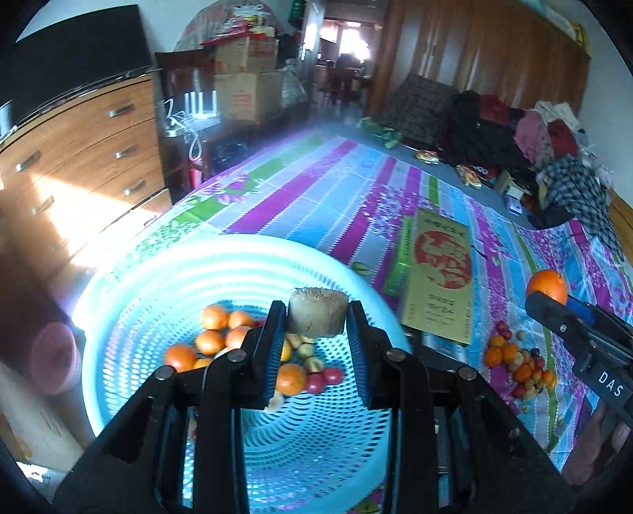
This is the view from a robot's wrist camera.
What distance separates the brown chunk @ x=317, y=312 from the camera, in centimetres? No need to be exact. 11 cm.
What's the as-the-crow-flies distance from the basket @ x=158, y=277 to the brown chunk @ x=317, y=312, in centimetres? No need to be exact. 24 cm.
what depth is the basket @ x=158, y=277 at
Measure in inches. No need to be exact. 10 in.
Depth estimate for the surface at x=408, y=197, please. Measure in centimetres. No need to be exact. 73 cm.
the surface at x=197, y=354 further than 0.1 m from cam Yes.
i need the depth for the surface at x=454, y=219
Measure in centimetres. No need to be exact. 70 cm.
